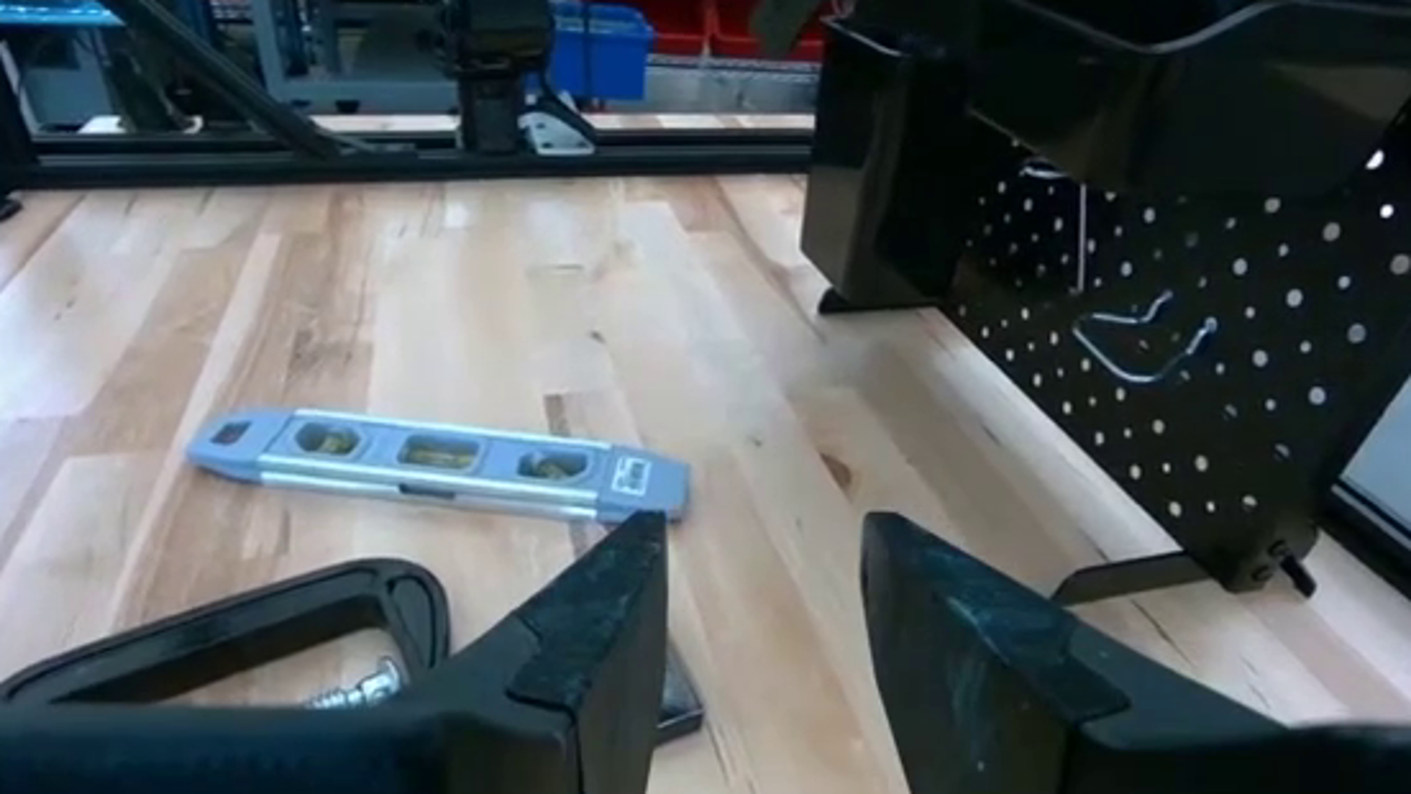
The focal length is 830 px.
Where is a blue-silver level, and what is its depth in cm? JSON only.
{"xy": [321, 452], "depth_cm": 37.7}
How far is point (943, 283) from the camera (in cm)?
48.3
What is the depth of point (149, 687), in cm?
27.7
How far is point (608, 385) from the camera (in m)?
0.459
